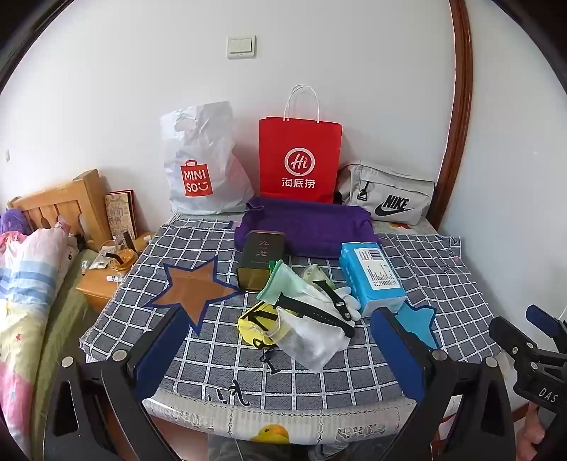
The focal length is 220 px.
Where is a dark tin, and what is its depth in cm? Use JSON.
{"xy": [260, 256], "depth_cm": 39.9}
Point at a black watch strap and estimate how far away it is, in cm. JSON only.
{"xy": [312, 312], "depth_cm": 31.3}
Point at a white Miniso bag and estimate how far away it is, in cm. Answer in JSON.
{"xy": [201, 163], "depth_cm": 49.5}
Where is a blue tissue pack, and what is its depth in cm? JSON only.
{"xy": [372, 277], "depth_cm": 37.5}
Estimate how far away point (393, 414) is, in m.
0.221
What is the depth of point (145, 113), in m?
0.564
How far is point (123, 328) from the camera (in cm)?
30.0
